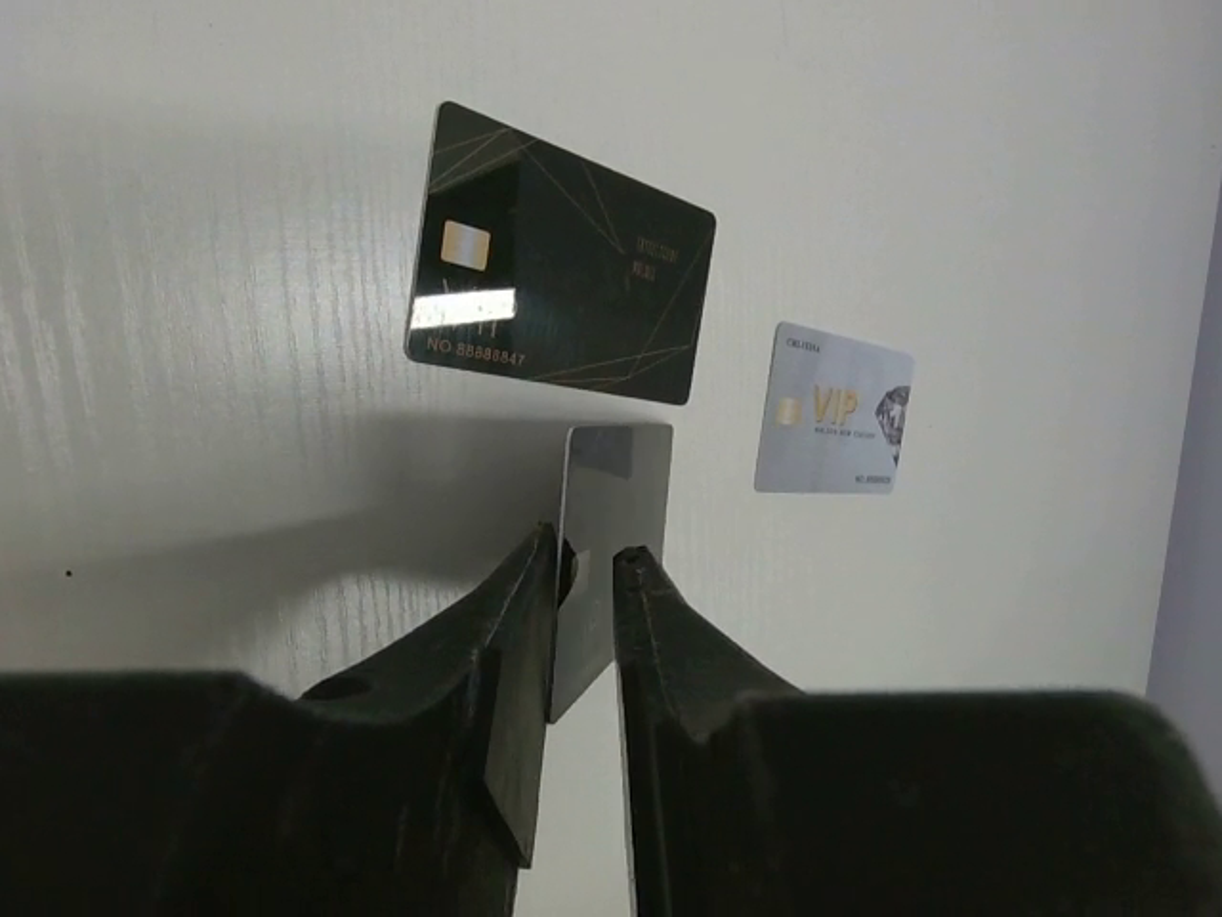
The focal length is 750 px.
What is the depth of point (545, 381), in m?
0.18
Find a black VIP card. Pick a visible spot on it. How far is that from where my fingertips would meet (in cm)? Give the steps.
Where the fingertips would meet: pixel (583, 562), depth: about 14.9 cm
Black VIP card: pixel (562, 272), depth: about 17.4 cm
Ahead = object depth - fingertip depth = 17.4 - 14.9 = 2.5 cm
Right of the fingertips: about -0.6 cm
Down from the fingertips: about -6.4 cm
Straight-line distance = sqrt(ahead^2 + right^2 + down^2) = sqrt(2.5^2 + (-0.6)^2 + (-6.4)^2) = 6.9 cm
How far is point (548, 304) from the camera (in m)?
0.17
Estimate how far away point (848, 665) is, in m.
0.29
